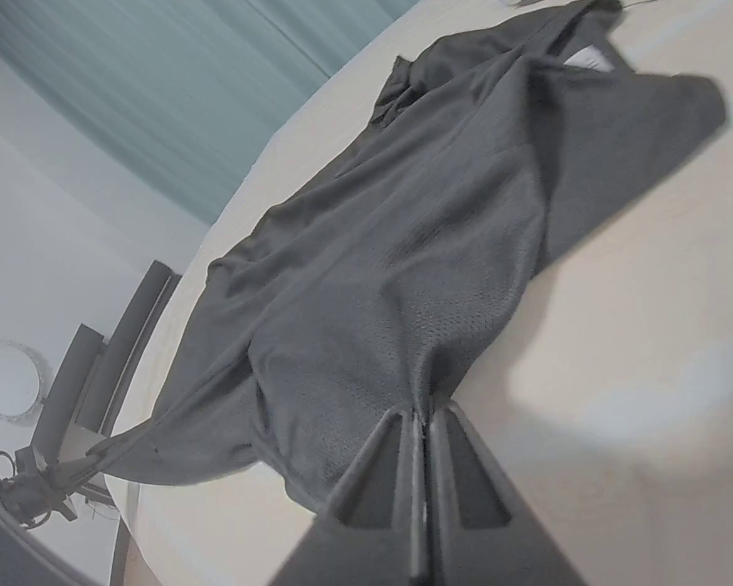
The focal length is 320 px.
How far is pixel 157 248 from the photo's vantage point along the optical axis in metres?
2.19

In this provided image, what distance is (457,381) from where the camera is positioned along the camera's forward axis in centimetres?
11.1

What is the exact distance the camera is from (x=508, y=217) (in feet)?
0.35

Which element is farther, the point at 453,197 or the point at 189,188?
the point at 189,188

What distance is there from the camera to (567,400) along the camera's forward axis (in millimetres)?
80

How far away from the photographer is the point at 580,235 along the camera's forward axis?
0.313ft

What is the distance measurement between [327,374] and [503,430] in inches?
3.00

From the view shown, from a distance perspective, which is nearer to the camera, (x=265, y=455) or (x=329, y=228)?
(x=265, y=455)

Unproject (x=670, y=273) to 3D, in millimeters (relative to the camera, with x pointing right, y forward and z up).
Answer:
(85, 68, 2)

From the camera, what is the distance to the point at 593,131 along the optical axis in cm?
9.6

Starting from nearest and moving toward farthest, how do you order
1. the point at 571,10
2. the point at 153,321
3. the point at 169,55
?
the point at 571,10
the point at 169,55
the point at 153,321

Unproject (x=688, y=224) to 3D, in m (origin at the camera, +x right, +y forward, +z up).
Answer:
(0.095, 0.066, 0.016)

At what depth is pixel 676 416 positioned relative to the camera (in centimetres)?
5.6

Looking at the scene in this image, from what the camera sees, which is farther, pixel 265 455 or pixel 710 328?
pixel 265 455

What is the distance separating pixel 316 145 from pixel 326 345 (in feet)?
1.45

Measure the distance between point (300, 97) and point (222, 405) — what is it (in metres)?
1.67

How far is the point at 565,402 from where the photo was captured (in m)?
0.08

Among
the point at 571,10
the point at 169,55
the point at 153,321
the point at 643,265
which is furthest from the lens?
the point at 153,321

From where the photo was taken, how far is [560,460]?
7.4 centimetres

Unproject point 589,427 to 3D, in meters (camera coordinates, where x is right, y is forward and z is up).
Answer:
(0.057, 0.072, -0.038)

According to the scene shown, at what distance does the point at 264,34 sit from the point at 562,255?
1.74 meters

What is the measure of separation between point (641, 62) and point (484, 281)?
0.445 feet

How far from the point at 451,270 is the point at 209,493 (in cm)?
23.3
